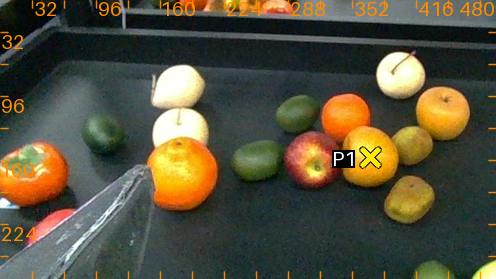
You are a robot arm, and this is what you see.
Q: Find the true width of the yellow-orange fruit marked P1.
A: Around 8 centimeters
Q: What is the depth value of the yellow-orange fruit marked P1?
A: Around 67 centimeters
